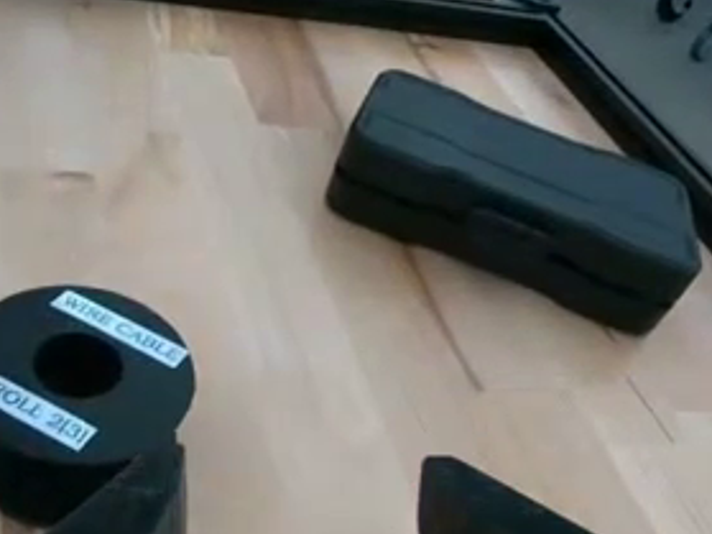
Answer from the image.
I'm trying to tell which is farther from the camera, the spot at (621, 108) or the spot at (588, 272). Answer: The spot at (621, 108)
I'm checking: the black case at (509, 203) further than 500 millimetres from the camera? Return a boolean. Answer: False
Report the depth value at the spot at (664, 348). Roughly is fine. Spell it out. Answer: Three hundred eighty-two millimetres
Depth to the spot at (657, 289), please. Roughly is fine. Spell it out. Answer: Three hundred sixty-six millimetres
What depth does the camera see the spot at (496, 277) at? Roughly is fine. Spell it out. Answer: Three hundred eighty-one millimetres
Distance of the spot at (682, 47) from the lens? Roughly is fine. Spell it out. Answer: Three thousand ninety-six millimetres
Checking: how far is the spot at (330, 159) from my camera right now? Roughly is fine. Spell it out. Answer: Four hundred twelve millimetres
